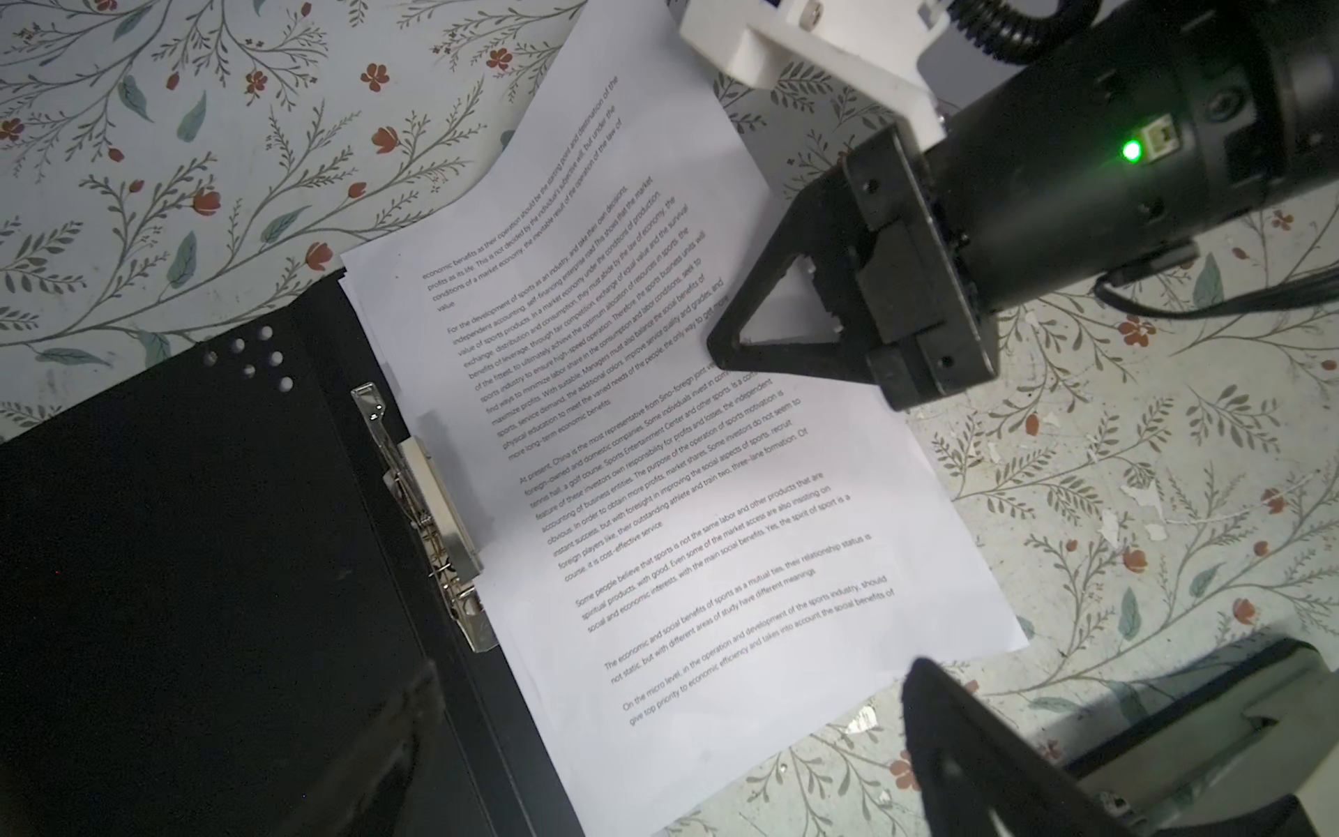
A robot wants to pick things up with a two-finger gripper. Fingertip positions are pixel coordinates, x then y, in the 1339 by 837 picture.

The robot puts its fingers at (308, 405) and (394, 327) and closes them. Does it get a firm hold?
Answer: No

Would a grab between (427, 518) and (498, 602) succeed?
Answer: No

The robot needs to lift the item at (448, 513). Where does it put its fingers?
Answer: [[407, 541], [473, 493]]

